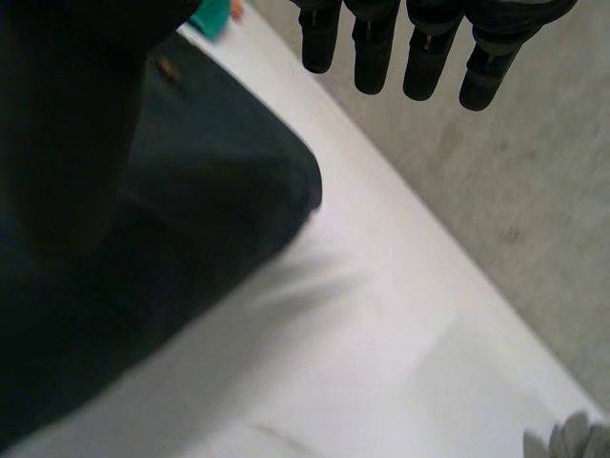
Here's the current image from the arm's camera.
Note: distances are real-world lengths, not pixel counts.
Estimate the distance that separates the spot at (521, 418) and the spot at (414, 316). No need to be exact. 6 in
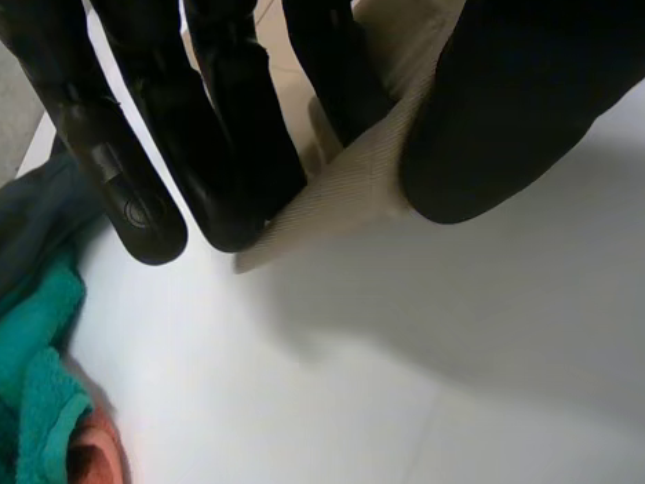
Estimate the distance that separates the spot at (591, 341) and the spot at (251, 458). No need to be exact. 4 in
